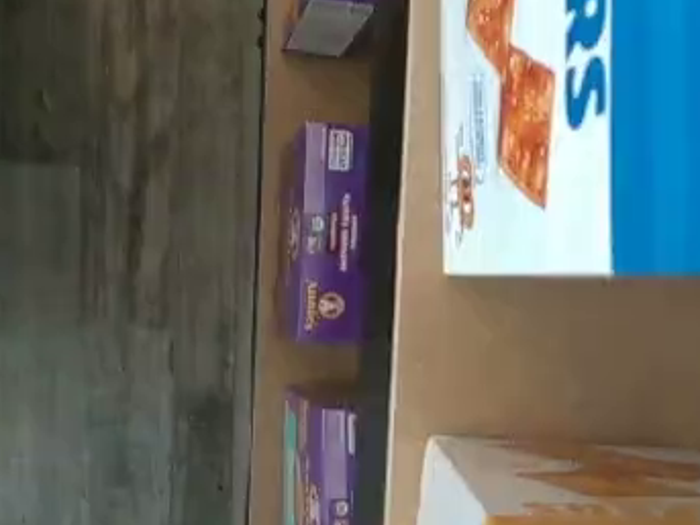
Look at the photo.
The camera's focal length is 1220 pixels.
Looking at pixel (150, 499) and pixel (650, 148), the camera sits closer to pixel (650, 148).
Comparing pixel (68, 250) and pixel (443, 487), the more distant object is pixel (68, 250).
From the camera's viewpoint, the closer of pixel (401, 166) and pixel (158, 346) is pixel (401, 166).
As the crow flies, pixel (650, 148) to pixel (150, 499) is 90.7 cm.
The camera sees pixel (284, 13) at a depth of 97.8 cm.
